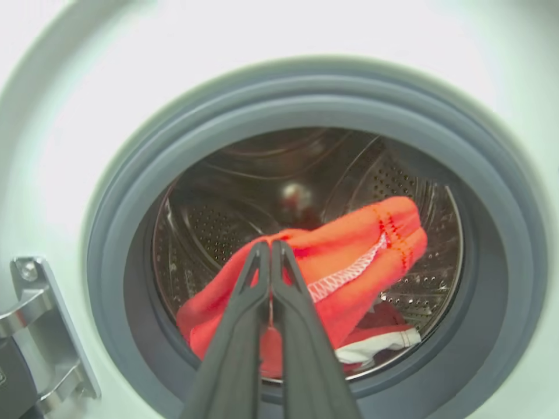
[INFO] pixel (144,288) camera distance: 24.7cm.
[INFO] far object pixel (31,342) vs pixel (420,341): Pixel (420,341).
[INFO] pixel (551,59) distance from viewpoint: 14.6cm.
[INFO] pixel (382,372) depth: 30.3cm.
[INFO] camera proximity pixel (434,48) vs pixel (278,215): Pixel (434,48).
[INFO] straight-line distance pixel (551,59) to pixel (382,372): 30.3cm.
